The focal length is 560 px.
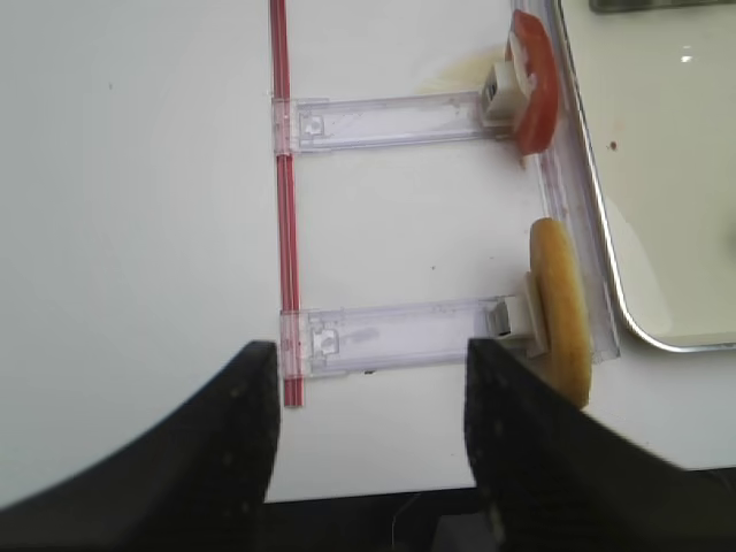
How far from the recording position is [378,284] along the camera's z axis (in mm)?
338

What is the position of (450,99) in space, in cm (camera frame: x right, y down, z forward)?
(5.3, -9.9, 37.3)

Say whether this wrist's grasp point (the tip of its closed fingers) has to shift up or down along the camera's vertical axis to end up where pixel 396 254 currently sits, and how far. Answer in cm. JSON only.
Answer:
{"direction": "up", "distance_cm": 2.5}

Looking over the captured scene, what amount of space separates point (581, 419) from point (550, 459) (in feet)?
0.046

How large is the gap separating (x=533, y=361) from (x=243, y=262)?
0.180 meters

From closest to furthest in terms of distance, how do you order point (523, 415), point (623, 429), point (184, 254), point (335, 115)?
point (523, 415), point (623, 429), point (184, 254), point (335, 115)

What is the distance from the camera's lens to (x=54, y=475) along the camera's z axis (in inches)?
12.23

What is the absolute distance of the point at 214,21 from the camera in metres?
0.391

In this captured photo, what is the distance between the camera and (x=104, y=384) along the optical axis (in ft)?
1.063

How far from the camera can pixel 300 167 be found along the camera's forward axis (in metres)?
0.360

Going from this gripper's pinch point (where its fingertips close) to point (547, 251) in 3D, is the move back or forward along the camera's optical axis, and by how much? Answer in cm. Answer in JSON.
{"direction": "forward", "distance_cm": 13.9}

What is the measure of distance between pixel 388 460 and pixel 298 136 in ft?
0.674

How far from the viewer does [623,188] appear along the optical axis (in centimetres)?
35.3

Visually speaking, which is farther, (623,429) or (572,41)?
(572,41)

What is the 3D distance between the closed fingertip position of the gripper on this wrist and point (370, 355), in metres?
0.208

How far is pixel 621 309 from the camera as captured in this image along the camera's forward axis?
31.4cm

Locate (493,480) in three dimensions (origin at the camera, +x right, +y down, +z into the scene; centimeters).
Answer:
(2.2, 4.1, 10.0)

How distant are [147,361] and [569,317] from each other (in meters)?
0.233

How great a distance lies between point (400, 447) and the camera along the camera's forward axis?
313 mm

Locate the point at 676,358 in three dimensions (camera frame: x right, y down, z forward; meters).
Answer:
(0.175, 0.062, 0.323)

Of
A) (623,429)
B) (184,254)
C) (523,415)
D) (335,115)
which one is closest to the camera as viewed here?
(523,415)

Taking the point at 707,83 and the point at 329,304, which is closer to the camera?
the point at 329,304

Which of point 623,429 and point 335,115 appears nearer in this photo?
point 623,429

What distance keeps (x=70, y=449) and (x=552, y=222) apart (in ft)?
0.933

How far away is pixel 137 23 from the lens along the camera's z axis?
39.1cm

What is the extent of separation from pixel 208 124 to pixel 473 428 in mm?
309

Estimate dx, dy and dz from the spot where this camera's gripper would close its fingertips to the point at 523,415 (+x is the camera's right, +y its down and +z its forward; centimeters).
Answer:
(2.2, -0.3, -3.6)
